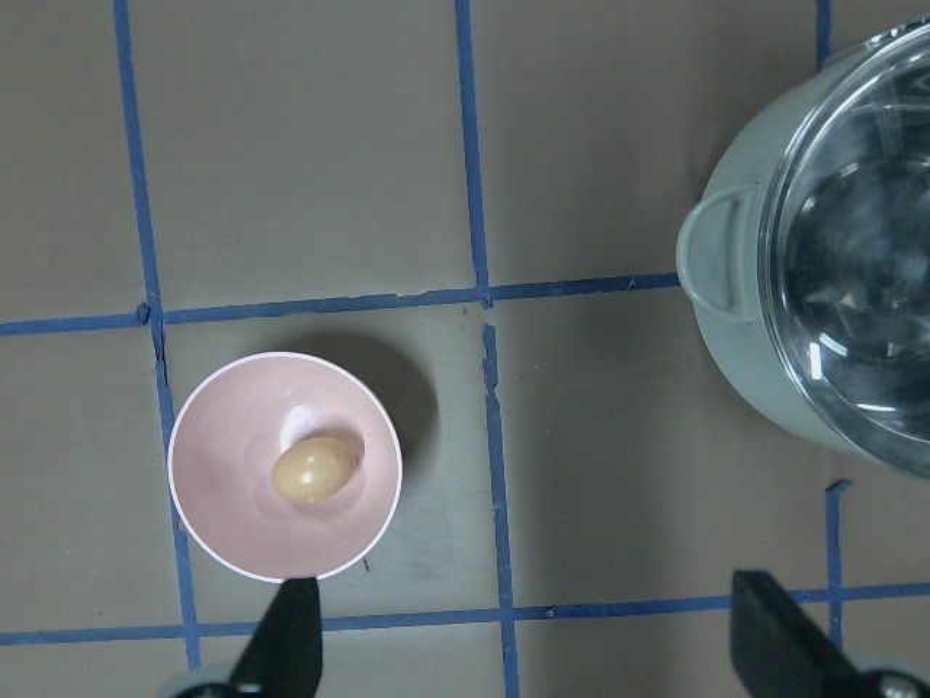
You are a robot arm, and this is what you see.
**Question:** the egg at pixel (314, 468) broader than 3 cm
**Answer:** yes

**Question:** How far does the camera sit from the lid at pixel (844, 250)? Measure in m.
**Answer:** 0.421

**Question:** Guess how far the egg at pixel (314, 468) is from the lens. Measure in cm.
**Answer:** 45.5

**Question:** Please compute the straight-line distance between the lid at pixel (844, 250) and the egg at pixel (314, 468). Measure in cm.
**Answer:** 36.9

